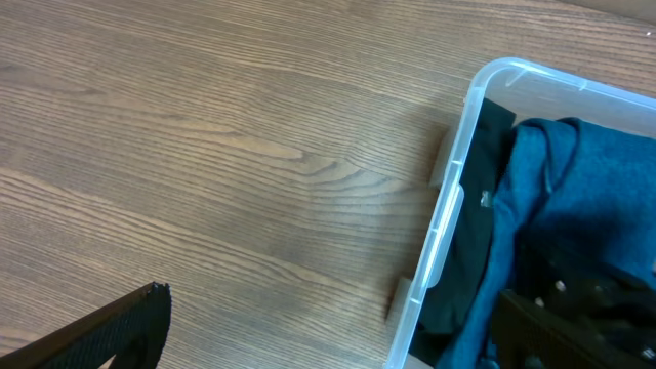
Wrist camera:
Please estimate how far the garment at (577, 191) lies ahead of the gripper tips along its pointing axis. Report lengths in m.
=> 0.13 metres
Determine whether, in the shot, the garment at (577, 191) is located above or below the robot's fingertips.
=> above
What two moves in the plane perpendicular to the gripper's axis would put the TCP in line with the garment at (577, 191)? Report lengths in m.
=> 0.17 metres right and 0.03 metres down
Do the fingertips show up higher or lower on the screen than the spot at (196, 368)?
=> higher
